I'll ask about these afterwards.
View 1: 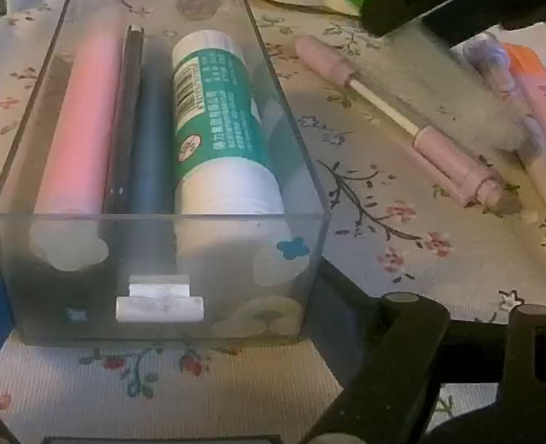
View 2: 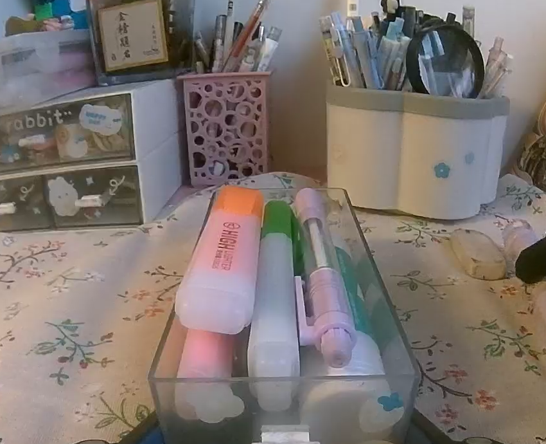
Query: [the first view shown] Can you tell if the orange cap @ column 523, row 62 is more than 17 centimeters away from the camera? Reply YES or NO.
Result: YES.
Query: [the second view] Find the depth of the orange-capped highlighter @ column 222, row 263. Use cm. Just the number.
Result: 15.3
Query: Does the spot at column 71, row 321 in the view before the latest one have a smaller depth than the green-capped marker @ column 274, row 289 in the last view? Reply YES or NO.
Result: YES.
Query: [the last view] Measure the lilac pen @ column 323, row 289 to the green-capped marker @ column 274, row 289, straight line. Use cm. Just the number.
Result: 1.6
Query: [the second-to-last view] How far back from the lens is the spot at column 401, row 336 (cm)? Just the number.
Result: 9.0
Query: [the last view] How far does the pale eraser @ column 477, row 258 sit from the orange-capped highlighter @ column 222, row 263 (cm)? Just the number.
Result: 16.6
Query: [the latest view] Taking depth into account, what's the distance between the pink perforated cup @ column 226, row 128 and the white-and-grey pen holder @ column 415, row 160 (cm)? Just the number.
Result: 16.2
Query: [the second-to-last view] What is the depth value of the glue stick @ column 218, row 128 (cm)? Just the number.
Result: 15.0
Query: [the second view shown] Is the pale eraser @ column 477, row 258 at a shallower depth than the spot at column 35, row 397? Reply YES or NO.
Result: NO.
